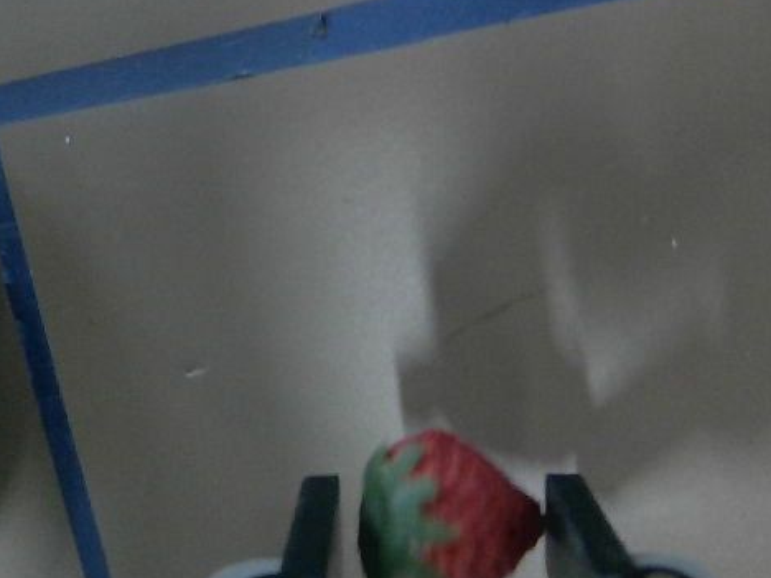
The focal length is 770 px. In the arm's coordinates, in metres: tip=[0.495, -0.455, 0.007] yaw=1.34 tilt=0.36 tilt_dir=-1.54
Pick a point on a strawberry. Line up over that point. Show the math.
Strawberry: pixel (448, 527)
Going straight down, the gripper lands at: (440, 521)
Error right in the image ≈ 0.007 m
Error up in the image ≈ 0.012 m
Image right, in the arm's axes = (cos(yaw), sin(yaw)) = (cos(1.34), sin(1.34)) = (0.229, 0.973)
Image up, in the arm's axes = (-sin(yaw), cos(yaw)) = (-0.973, 0.229)
Move = error right × image right + error up × image up = 0.007 × (0.229, 0.973) + 0.012 × (-0.973, 0.229) = (-0.010, 0.010) m
New position = tip + move = (0.495, -0.455) + (-0.010, 0.010) = (0.485, -0.445) m
Length of the move = √((-0.010)² + 0.010²) = 0.014 m
Lined up already (within 0.02 m)? 0.014 < 0.02, so yes
